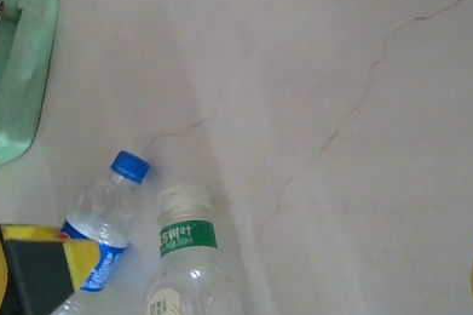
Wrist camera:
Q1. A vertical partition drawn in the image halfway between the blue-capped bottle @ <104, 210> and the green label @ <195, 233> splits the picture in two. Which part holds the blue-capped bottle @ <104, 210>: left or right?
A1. Left

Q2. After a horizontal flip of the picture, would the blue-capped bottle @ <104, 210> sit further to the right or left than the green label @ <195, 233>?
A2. Right

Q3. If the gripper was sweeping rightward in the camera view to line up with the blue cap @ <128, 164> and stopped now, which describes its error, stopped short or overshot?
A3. Overshot

